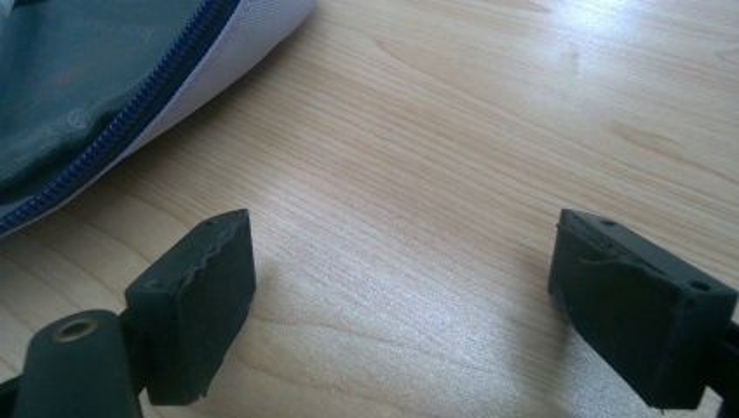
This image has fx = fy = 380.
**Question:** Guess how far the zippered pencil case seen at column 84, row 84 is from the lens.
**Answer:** approx. 125 millimetres

